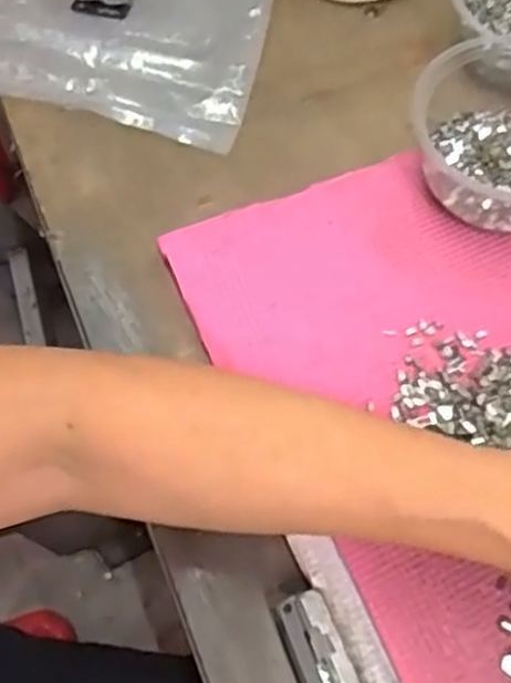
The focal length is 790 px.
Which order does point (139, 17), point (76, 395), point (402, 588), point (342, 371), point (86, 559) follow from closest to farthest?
point (76, 395), point (402, 588), point (342, 371), point (139, 17), point (86, 559)

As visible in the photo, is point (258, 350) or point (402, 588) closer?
point (402, 588)

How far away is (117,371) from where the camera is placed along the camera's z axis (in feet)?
1.059

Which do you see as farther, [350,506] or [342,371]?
[342,371]

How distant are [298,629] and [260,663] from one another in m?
0.034

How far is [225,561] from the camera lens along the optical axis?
0.396 meters

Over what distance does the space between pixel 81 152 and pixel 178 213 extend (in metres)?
0.078

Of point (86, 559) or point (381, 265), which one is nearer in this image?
point (381, 265)

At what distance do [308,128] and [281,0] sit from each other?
0.108 metres

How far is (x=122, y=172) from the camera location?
481mm

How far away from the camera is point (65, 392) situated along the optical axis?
0.310 meters

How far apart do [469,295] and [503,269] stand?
0.088 feet

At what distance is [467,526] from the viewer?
0.334m

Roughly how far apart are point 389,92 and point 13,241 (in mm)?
670

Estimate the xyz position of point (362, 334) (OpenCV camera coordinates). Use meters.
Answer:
(0.057, -0.005, 0.431)

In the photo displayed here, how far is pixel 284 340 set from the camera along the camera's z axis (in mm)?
429

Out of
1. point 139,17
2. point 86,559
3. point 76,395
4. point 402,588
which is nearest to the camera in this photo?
point 76,395

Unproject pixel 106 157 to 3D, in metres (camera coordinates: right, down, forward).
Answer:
(-0.094, -0.116, 0.483)

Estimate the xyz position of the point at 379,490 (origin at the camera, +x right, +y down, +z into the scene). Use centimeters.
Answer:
(4.9, 5.9, 32.9)

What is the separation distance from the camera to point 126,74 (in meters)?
0.509

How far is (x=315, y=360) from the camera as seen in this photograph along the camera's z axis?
0.425m

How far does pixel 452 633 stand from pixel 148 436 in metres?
0.173

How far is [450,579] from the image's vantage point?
0.388 m
